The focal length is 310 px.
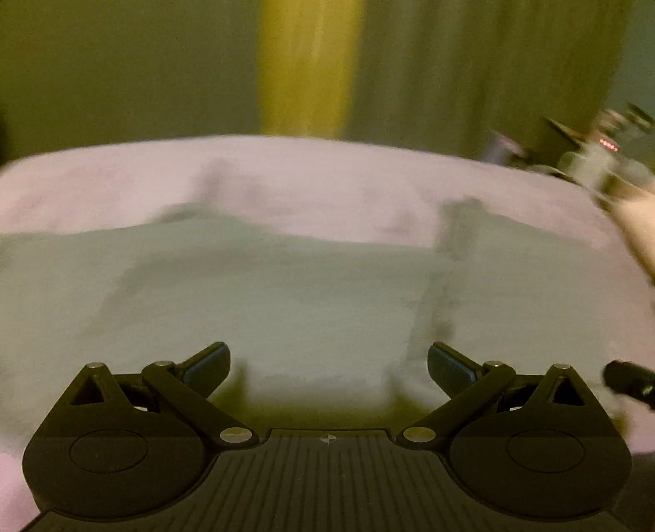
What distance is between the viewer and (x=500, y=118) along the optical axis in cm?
114.8

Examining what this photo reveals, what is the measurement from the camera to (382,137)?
1203mm

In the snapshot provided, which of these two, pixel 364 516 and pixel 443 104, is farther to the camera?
pixel 443 104

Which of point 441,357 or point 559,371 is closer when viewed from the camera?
point 559,371

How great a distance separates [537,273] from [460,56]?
107.0cm

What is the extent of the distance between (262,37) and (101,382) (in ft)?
3.623

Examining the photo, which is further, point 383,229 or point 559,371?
point 383,229

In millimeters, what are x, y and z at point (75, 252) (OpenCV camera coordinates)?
(-237, -13, 222)

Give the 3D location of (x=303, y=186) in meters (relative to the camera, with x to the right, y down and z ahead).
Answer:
(-0.030, -0.098, 0.376)

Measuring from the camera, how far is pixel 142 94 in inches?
34.05

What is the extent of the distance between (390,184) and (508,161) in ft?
3.023

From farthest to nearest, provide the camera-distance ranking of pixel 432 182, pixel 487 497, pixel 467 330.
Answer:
pixel 432 182 > pixel 467 330 > pixel 487 497

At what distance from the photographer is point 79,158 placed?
1.222ft

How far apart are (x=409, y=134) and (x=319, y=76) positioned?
18.09 inches

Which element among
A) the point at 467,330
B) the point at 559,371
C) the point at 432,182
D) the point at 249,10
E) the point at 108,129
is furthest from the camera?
the point at 108,129

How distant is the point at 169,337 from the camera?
20.7 cm

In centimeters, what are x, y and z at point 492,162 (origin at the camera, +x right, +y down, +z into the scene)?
(68.3, -42.8, 110.7)

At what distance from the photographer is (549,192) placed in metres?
0.497

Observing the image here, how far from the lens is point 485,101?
1081mm

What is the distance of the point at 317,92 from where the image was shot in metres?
1.013

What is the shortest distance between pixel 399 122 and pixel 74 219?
118.8 centimetres

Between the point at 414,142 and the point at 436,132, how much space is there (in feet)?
0.361

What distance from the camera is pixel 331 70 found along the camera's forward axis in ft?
3.136
